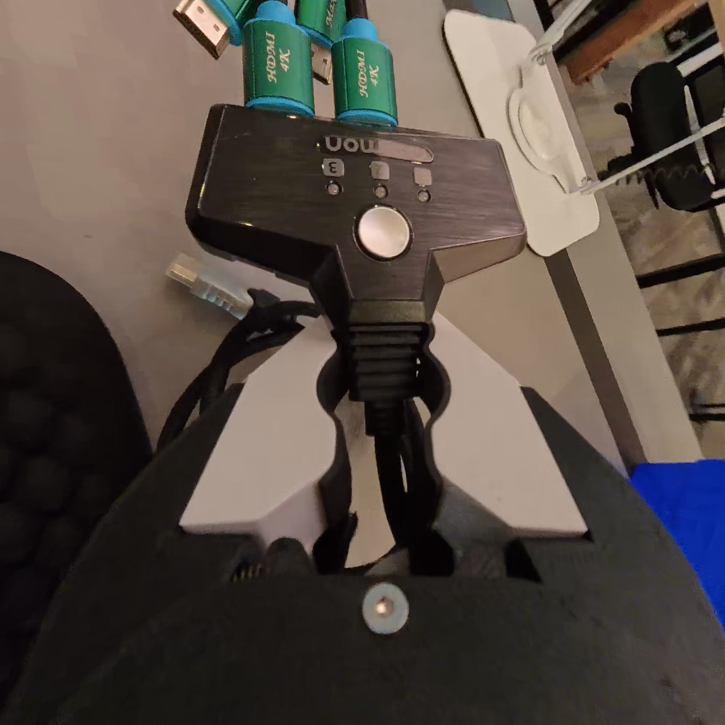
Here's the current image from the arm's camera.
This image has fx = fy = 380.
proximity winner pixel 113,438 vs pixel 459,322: Pixel 113,438
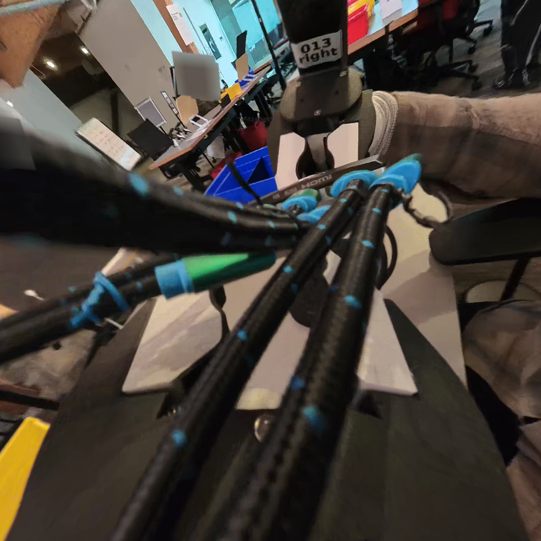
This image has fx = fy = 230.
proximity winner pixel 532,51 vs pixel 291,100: Pixel 291,100
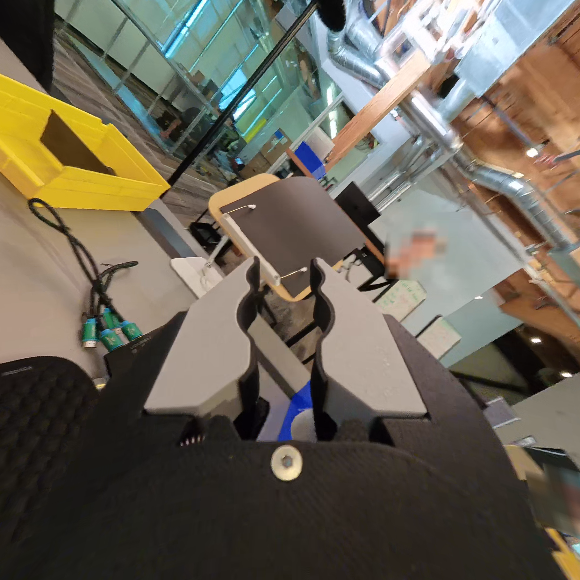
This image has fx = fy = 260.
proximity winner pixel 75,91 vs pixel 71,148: Pixel 71,148
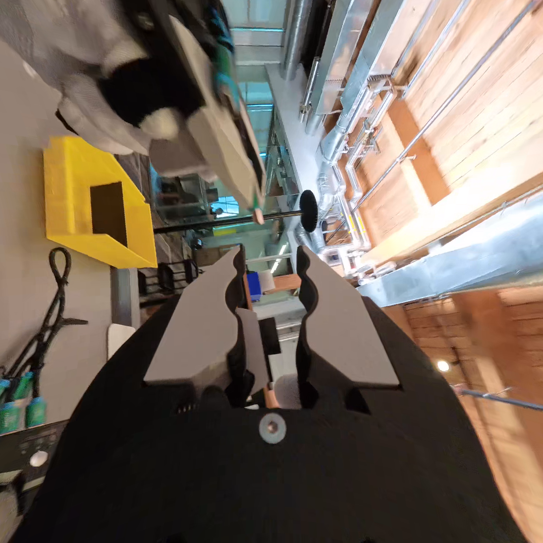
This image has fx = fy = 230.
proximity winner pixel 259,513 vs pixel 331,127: Pixel 259,513
